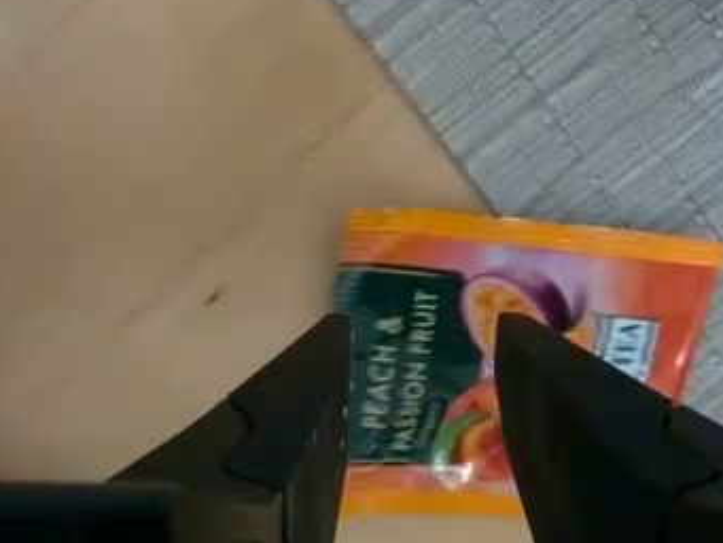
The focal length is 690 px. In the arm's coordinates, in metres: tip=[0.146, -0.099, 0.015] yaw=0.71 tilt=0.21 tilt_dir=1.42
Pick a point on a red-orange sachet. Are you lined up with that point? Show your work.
Red-orange sachet: pixel (473, 389)
Where the gripper would land: (375, 302)
Offset right in the picture ≈ 0.021 m
Offset up in the picture ≈ -0.019 m
Picture right, in the arm's axes = (cos(yaw), sin(yaw)) = (cos(0.71), sin(0.71)) = (0.758, 0.652)
Picture up, in the arm's axes = (-sin(yaw), cos(yaw)) = (-0.652, 0.758)
Move = offset right × picture right + offset up × picture up = 0.021 × (0.758, 0.652) + (-0.019) × (-0.652, 0.758) = (0.028, -0.001) m
Target = tip + move = (0.146, -0.099) + (0.028, -0.001) = (0.174, -0.100) m
Distance to move = √(0.028² + (-0.001)²) = 0.028 m
Lined up (within 0.02 m)? 0.028 ≥ 0.02, so no
